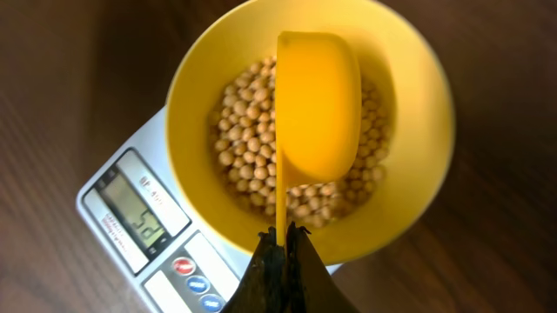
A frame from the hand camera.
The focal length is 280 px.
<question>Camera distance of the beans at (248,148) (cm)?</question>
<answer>16.1 cm.</answer>
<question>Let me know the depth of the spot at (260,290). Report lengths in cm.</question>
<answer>6.5 cm.</answer>
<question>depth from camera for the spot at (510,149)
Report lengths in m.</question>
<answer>0.187 m.</answer>
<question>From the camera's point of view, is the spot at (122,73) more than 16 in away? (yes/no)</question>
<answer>No.</answer>
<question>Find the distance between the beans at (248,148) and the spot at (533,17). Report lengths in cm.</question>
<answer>22.1 cm.</answer>
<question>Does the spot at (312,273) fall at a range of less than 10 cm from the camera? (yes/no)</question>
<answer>Yes.</answer>
